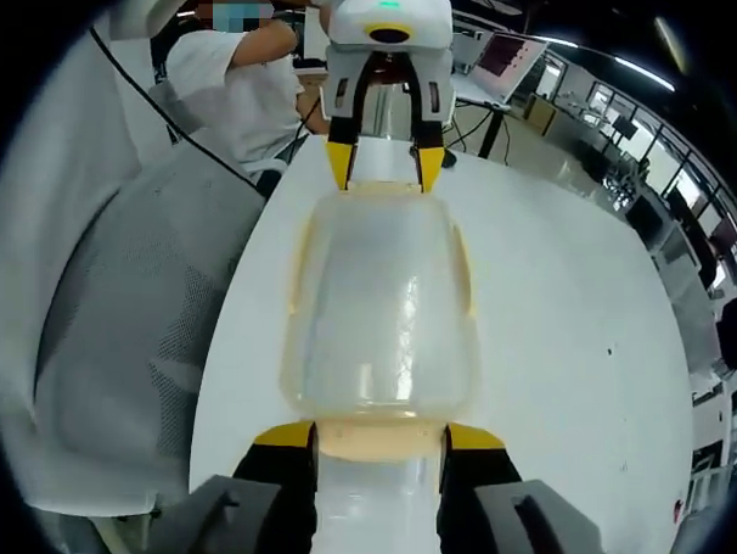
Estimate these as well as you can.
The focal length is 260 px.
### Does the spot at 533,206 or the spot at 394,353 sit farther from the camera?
the spot at 533,206

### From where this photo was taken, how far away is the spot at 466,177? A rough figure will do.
~19 inches

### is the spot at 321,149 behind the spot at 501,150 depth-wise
no

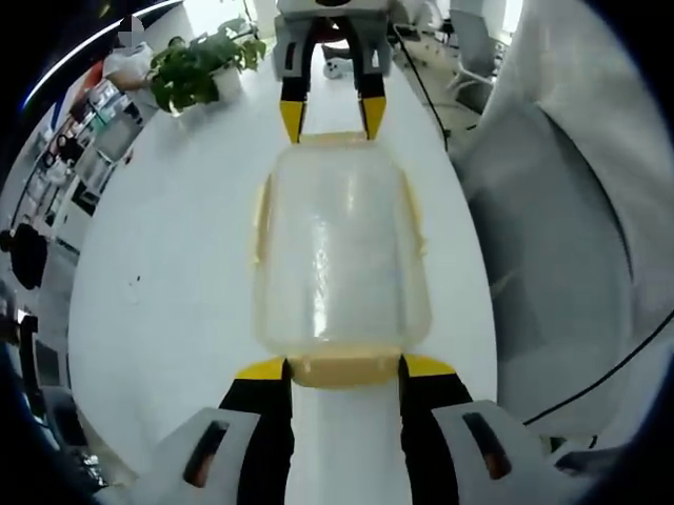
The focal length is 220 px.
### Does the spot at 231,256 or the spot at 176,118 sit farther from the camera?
the spot at 176,118

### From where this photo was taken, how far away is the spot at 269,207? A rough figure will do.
~8 inches

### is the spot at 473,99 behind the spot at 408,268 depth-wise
yes

